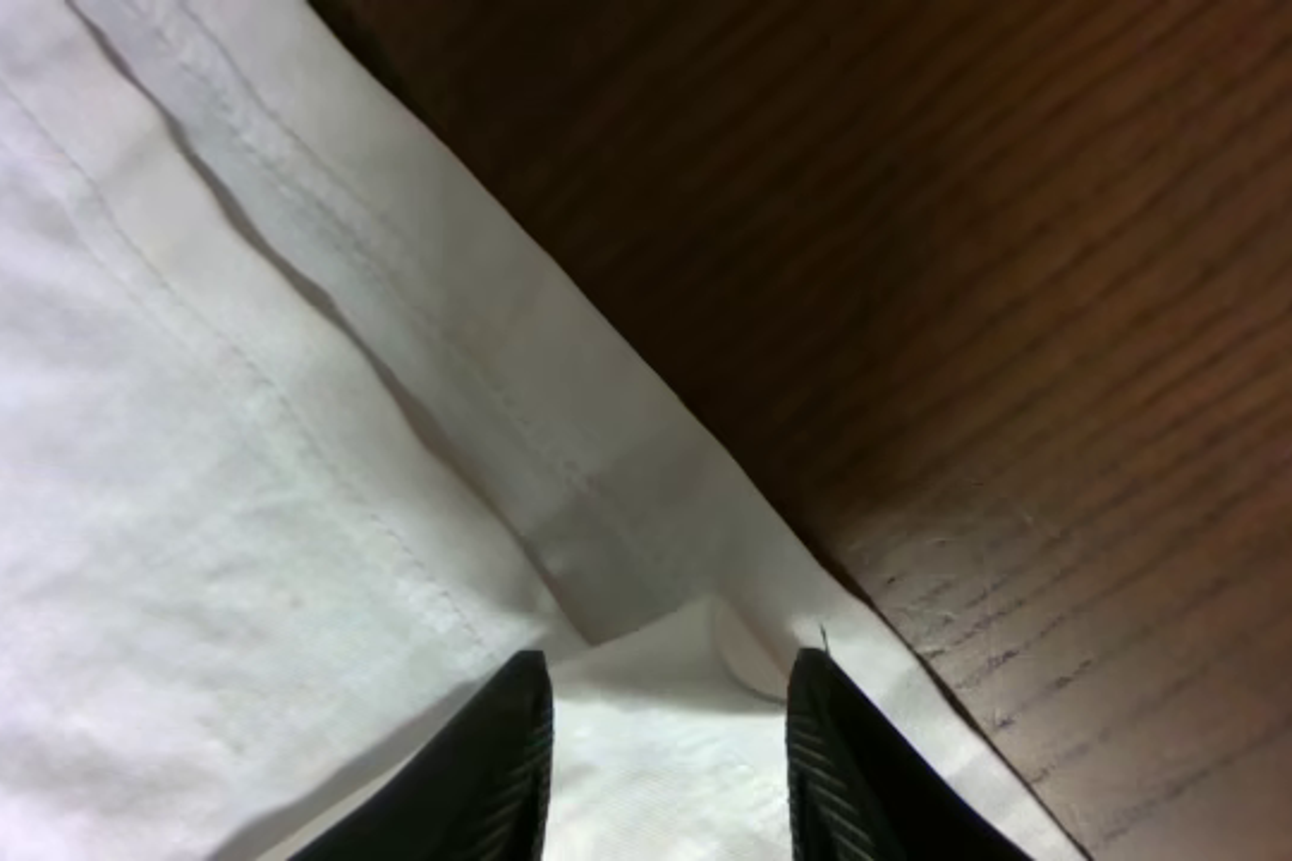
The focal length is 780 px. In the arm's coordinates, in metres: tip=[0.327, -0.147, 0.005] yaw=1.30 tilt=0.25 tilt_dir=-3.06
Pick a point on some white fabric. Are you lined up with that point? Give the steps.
White fabric: at (238, 565)
Where the gripper would land: (679, 651)
Gap right in the image ≈ -0.066 m
Gap up in the image ≈ 0.011 m
Image right, in the arm's axes = (cos(yaw), sin(yaw)) = (cos(1.30), sin(1.30)) = (0.267, 0.964)
Image up, in the arm's axes = (-sin(yaw), cos(yaw)) = (-0.964, 0.267)
Move = gap right × image right + gap up × image up = -0.066 × (0.267, 0.964) + 0.011 × (-0.964, 0.267) = (-0.028, -0.061) m
Target = tip + move = (0.327, -0.147) + (-0.028, -0.061) = (0.299, -0.208) m
Distance to move = √((-0.028)² + (-0.061)²) = 0.067 m
Lined up (within 0.02 m)? 0.067 ≥ 0.02, so no
